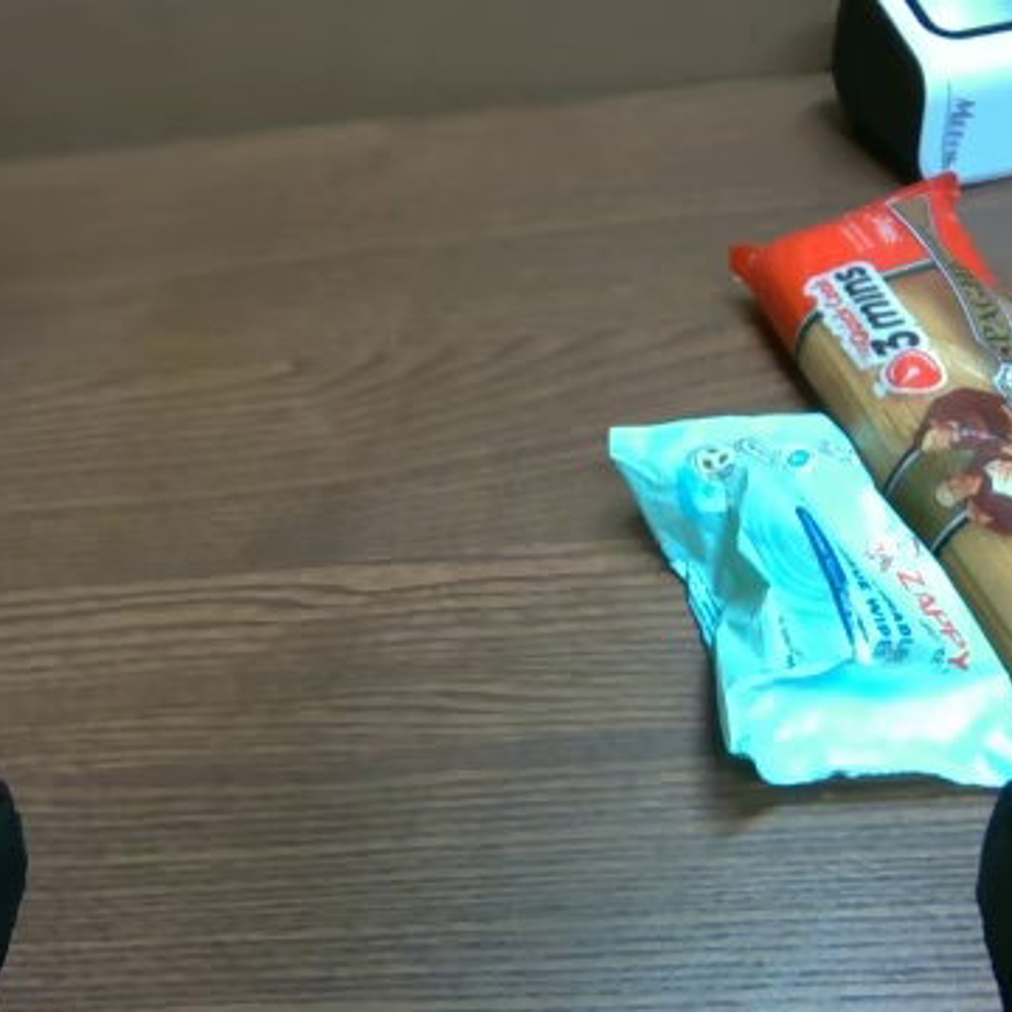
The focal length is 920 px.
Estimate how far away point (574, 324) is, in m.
0.40
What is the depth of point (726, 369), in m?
0.36
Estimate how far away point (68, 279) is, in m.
0.47
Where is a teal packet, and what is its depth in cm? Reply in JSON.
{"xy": [864, 684], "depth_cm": 23.4}
